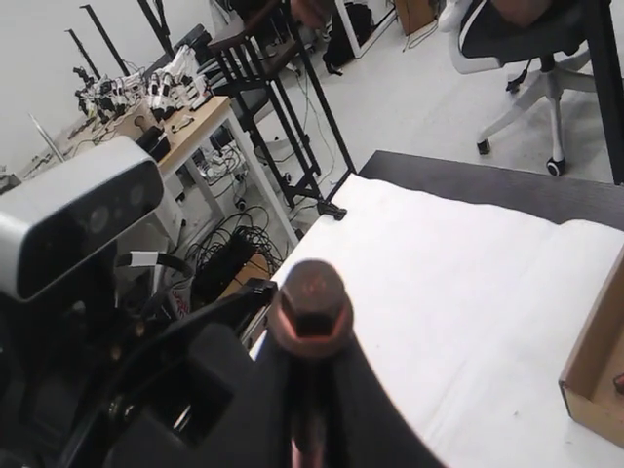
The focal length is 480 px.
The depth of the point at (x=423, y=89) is 267 cm.
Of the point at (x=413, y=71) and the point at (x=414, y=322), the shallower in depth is the point at (x=414, y=322).
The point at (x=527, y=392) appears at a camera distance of 43 cm.
